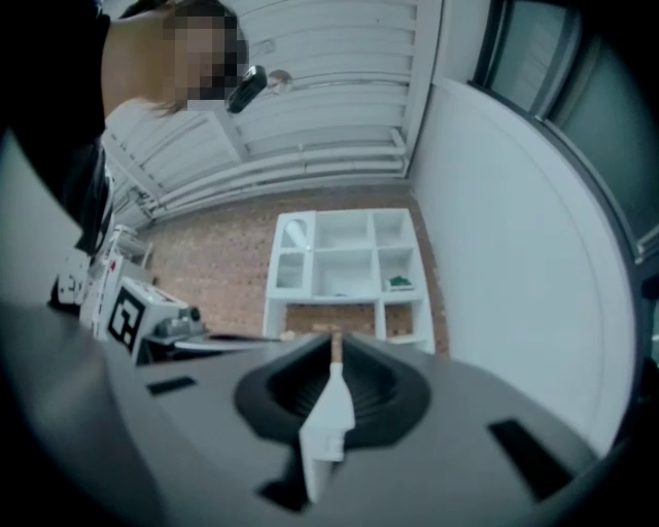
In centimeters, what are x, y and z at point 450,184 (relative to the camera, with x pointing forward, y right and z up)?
(90.8, 86.9, 55.5)

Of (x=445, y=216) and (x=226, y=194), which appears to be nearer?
(x=445, y=216)

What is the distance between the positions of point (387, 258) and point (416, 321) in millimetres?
492

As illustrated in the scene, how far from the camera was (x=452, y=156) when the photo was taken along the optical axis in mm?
808

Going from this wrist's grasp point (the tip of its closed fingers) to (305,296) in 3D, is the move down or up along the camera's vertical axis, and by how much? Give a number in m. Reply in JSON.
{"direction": "down", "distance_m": 0.165}

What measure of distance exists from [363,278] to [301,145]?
1333 mm

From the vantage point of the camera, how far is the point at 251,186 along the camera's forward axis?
5.317 feet

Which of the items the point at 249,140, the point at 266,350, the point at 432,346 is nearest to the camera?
the point at 266,350

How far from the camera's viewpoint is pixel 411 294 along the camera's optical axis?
2.794 ft

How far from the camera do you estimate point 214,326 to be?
1190mm

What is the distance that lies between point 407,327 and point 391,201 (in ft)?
4.01

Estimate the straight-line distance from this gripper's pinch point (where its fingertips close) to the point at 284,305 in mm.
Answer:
1194

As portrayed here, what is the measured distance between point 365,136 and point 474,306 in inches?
72.93

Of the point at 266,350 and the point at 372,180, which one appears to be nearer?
the point at 266,350

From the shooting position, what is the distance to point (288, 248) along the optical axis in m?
1.04

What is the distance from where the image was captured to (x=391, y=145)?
1449 millimetres

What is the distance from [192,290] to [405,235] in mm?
2186

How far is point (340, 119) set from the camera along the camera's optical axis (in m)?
1.26

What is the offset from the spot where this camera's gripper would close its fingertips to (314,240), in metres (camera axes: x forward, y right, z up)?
(0.945, -0.111, 0.191)

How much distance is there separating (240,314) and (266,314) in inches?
20.92

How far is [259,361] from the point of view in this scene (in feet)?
0.20

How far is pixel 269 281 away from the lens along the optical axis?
96.2 cm

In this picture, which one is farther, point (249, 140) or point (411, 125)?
point (249, 140)

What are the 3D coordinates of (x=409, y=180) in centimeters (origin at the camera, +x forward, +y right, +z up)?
(160.7, 91.4, 94.4)

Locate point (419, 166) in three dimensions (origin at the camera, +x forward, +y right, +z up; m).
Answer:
(1.320, 0.896, 0.963)

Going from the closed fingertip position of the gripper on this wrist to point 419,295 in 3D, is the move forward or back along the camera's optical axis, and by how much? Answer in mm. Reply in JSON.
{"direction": "forward", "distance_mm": 737}

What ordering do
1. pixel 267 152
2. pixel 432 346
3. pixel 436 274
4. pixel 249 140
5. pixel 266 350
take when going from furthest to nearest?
pixel 267 152 > pixel 249 140 > pixel 436 274 > pixel 432 346 > pixel 266 350
